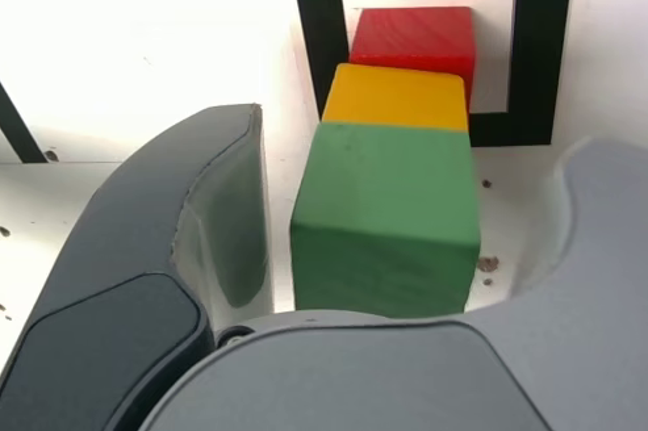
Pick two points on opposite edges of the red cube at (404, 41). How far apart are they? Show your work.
Physical size ≈ 4.3 cm
Endpoints: (357, 30), (475, 59)
Apparent size = √((475 − 357)² + (59 − 30)²) = 122 px
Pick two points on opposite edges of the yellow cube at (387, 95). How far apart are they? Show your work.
Physical size ≈ 3.9 cm
Endpoints: (331, 92), (464, 101)
Apparent size = √((464 − 331)² + (101 − 92)²) = 133 px
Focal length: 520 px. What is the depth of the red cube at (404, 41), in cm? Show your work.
Depth = focal length × physical size ÷ apparent size = 520 × 4.3 ÷ 122 = 18.3 cm
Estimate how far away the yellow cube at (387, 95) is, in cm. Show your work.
Depth = focal length × physical size ÷ apparent size = 520 × 3.9 ÷ 133 = 15.2 cm
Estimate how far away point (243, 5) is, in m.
0.213
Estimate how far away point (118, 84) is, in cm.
25.7
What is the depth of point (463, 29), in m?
0.177
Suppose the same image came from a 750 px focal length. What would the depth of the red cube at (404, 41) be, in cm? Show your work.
Depth = focal length × physical size ÷ apparent size = 750 × 4.3 ÷ 122 = 26.4 cm
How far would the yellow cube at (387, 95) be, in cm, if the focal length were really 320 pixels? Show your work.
Depth = focal length × physical size ÷ apparent size = 320 × 3.9 ÷ 133 = 9.4 cm
